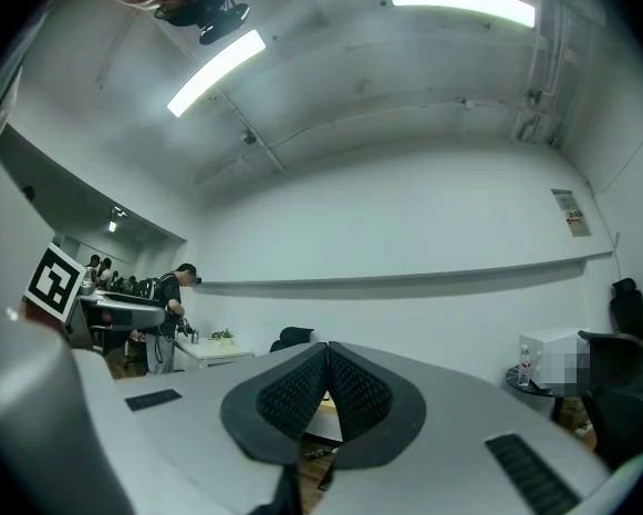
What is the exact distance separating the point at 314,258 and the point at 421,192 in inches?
46.29

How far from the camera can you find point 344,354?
8.9 centimetres

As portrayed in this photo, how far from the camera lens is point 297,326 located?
4.925ft

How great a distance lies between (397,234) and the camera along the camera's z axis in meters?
1.296

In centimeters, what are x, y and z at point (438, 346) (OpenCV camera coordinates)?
(87.3, 66.4, 99.8)

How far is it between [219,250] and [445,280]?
105.69 inches

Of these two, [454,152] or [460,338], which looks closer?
[460,338]

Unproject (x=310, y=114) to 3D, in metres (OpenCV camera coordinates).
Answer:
(-0.148, -1.709, 1.655)

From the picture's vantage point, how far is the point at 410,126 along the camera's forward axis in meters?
1.542

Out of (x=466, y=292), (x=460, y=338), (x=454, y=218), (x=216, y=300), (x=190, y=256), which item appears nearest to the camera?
(x=460, y=338)

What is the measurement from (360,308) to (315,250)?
64.8cm

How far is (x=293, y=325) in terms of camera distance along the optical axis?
1519 mm

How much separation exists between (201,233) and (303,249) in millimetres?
2296

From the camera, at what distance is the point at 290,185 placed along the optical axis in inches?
83.20

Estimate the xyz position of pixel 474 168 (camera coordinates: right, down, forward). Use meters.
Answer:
(1.546, -0.918, 1.216)

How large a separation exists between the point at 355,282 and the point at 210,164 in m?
3.106

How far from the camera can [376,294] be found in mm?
1336

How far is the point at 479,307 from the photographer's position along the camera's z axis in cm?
96.1

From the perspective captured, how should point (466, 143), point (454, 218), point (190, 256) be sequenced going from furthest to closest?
1. point (190, 256)
2. point (466, 143)
3. point (454, 218)

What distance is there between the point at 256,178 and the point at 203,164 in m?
1.140

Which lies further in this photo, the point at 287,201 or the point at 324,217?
the point at 287,201

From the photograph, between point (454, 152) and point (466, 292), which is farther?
point (454, 152)

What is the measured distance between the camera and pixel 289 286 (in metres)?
1.697
